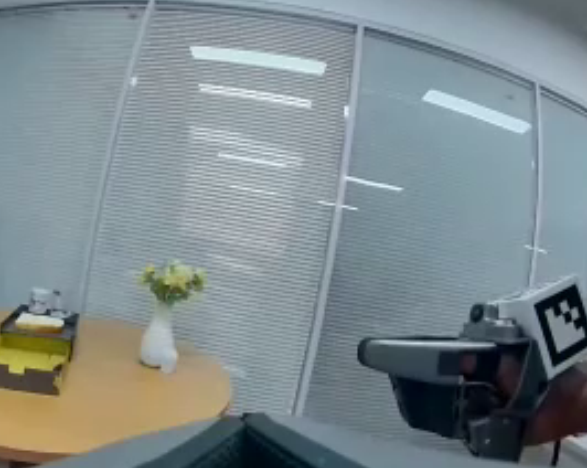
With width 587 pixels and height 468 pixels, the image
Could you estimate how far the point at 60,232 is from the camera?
1.339m

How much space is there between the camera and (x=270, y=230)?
145.6 cm

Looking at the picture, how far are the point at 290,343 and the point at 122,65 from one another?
5.182 ft

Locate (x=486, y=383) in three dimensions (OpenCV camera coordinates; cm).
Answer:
(15.5, 11.5, 23.9)

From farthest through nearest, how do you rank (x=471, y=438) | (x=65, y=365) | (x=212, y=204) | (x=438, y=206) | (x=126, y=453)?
(x=438, y=206), (x=212, y=204), (x=65, y=365), (x=471, y=438), (x=126, y=453)

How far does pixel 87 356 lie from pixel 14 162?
1.219 m

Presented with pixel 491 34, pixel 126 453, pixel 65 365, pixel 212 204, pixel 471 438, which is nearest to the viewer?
pixel 126 453

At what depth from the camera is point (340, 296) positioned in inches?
57.84

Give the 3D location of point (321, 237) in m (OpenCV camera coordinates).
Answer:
(0.122, 0.014, 1.481)

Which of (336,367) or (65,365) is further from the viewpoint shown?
(336,367)

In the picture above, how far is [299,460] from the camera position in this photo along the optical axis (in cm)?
7.7

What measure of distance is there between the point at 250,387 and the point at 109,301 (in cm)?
75.5

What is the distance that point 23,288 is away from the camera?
1.296 m

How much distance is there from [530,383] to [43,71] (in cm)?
214.0

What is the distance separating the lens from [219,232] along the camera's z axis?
4.687 ft

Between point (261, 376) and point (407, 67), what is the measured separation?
166.2 cm

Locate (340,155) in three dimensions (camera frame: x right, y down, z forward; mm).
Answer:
(220, -357, 1521)

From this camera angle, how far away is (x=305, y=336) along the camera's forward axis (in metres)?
1.442

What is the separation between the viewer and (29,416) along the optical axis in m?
0.444

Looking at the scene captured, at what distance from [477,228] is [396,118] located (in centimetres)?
66.4

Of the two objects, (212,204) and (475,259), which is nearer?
(212,204)

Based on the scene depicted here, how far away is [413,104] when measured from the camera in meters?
1.595

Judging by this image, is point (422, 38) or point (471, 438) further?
point (422, 38)
